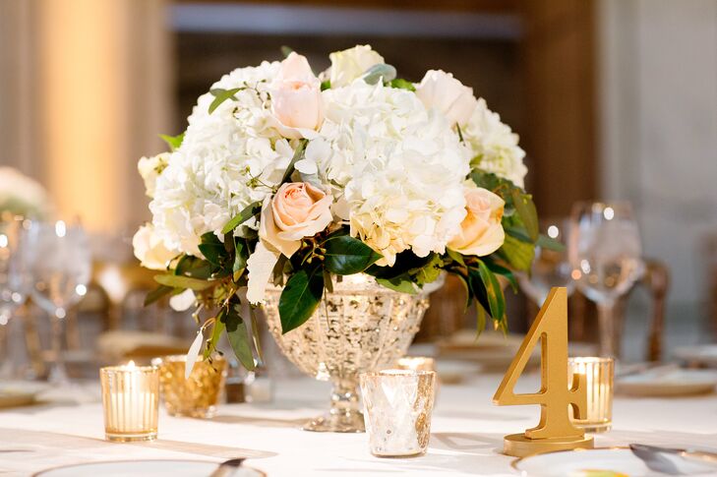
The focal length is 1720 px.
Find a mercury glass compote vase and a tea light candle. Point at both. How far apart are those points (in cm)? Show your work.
Mercury glass compote vase: at (348, 340), depth ≈ 168.6 cm
Tea light candle: at (130, 401), depth ≈ 163.7 cm
Gap across the image ≈ 21.5 cm
Depth gap = 168.6 − 163.7 = 4.9 cm
Total distance = √(gap across the image² + depth gap²) = √(21.5² + 4.9²) = 22.1 cm
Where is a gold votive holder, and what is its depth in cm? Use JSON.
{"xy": [397, 411], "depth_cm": 150.5}
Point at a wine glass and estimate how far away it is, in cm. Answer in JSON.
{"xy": [59, 279], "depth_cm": 220.3}
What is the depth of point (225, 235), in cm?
163.5
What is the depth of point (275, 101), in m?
1.609
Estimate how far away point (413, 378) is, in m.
1.517
